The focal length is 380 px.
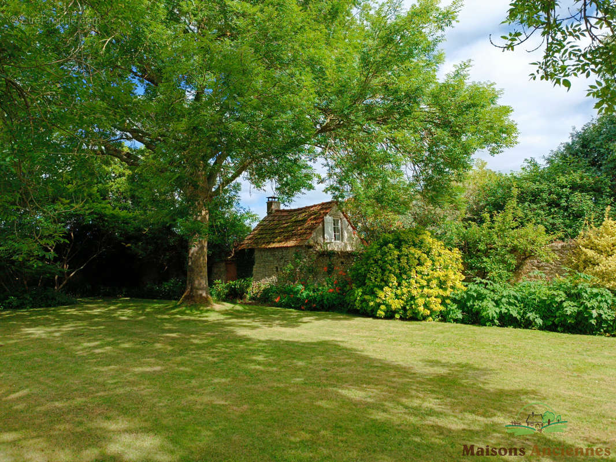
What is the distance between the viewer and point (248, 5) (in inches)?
400

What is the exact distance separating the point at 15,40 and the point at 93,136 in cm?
223

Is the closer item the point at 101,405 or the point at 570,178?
the point at 101,405

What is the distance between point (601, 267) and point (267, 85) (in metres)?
11.6

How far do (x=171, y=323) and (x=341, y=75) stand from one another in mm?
9056

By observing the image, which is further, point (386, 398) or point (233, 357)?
point (233, 357)

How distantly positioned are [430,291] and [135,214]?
12610 mm

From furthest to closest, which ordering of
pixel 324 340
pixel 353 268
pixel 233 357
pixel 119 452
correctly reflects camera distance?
pixel 353 268 → pixel 324 340 → pixel 233 357 → pixel 119 452

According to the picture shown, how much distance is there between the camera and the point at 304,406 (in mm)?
4574

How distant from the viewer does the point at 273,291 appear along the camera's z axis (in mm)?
17703

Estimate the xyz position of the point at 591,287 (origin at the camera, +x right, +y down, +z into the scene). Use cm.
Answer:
(755, 150, 1006)

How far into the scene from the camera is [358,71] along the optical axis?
37.3ft

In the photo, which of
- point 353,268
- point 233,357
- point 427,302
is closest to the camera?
point 233,357

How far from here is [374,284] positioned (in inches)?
511

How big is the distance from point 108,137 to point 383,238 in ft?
30.6

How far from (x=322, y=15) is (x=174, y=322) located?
11.4m

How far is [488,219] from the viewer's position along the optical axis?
1544cm

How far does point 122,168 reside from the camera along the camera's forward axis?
19203 millimetres

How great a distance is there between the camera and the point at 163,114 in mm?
9477

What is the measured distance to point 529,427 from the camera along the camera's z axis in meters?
4.05

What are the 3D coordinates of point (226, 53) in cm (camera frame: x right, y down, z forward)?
(-193, -422, 897)

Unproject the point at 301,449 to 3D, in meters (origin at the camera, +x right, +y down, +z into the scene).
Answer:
(-0.06, 2.04, 3.53)

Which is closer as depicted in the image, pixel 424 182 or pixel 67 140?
pixel 67 140
